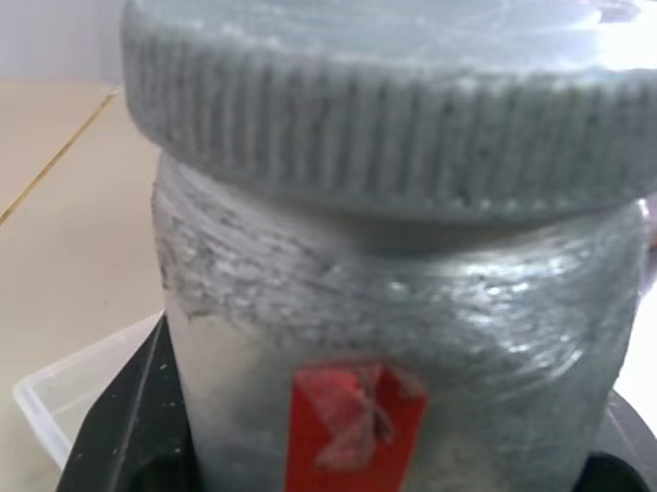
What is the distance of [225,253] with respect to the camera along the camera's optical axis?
58mm

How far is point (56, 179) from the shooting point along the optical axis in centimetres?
44.6

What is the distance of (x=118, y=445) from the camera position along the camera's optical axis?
0.059 metres

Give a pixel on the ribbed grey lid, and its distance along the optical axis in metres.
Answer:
(428, 85), 0.048 metres

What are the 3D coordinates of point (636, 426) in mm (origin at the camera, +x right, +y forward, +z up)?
(35, 67, -21)

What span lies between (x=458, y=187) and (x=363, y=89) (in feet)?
0.040

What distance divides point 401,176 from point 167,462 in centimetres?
3.8

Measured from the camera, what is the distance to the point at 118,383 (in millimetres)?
69

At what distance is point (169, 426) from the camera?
0.061m

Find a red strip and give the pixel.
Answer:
(345, 468)

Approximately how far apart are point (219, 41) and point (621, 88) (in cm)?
3.5

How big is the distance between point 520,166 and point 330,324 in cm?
2.3

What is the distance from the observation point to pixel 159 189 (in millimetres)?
62

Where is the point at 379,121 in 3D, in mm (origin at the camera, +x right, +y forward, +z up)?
(4, 49, 11)

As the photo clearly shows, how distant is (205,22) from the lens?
2.12 inches

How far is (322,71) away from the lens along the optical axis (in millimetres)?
48
